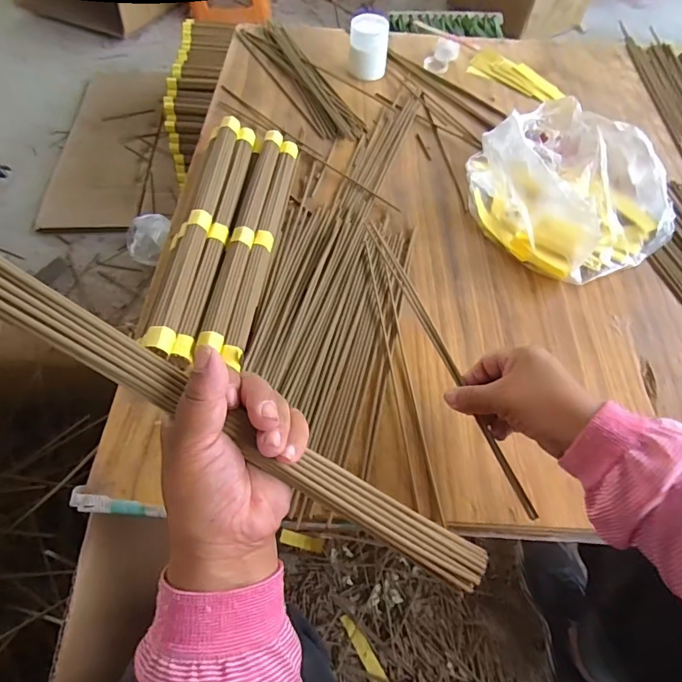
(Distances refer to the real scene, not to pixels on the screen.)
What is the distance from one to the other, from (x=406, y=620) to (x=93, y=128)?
1.41 meters

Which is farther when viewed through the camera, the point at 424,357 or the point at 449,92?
the point at 449,92

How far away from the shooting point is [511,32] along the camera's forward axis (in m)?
1.59

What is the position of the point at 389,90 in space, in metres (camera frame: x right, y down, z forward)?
(0.071, -0.365, 0.681)

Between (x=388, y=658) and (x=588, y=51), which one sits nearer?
(x=388, y=658)

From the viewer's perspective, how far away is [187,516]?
231 mm

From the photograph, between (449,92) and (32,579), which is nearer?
(32,579)

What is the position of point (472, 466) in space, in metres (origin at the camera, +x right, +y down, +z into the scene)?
(0.113, 0.107, 0.395)

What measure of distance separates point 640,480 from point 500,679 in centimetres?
57.5

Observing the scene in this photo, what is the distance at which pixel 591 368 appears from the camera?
0.45 m

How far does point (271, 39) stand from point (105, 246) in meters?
0.60

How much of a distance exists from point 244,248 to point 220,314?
82 millimetres

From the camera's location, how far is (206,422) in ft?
0.76

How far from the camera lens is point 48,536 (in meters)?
0.49

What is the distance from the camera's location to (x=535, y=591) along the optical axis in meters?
0.70

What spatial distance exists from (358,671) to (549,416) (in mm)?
568

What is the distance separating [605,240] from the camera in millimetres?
507

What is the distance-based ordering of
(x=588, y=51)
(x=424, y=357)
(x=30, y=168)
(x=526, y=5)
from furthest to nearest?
(x=526, y=5)
(x=30, y=168)
(x=588, y=51)
(x=424, y=357)

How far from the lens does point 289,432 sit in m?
0.25

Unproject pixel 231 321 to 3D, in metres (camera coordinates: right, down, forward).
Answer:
(-0.102, -0.018, 0.435)

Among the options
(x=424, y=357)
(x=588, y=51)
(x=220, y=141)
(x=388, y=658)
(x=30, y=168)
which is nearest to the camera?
(x=424, y=357)

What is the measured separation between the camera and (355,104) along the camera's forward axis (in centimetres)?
66.1

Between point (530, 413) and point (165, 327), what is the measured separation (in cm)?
29.4
